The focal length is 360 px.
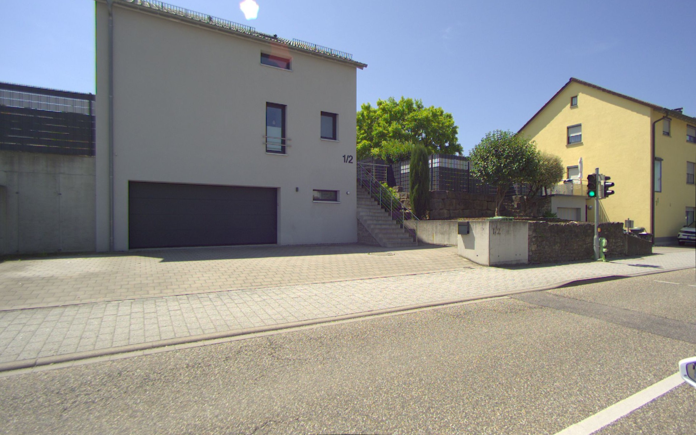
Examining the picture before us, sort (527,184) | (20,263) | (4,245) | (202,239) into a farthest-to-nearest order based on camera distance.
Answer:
(527,184)
(202,239)
(4,245)
(20,263)

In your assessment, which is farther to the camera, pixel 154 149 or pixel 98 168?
pixel 154 149

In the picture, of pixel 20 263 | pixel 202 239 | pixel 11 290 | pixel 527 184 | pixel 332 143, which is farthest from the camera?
pixel 527 184

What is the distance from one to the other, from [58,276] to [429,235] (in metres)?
12.1

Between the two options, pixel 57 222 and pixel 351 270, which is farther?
pixel 57 222

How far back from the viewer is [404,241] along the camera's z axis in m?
13.9

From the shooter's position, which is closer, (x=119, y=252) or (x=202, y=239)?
(x=119, y=252)

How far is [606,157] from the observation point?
2276 centimetres

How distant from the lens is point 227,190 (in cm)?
1314

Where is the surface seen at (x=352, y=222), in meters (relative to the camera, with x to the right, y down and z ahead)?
(0.09, 0.11, 15.36)

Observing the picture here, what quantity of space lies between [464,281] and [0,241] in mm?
12127

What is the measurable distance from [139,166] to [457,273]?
33.0 ft

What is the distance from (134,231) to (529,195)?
53.9 feet

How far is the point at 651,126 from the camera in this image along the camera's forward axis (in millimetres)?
21328

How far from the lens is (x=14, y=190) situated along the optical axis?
9.91m

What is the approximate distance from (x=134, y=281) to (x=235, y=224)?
685cm

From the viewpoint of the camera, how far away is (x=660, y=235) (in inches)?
868

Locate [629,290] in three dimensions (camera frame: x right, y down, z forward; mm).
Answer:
(6093, 1487, 7793)

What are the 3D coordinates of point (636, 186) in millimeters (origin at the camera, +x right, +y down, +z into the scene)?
(17126, -1911, 21415)

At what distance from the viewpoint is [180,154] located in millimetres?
11893

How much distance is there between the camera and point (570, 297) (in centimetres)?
709

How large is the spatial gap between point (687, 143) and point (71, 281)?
3334cm

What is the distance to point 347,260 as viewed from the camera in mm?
9418
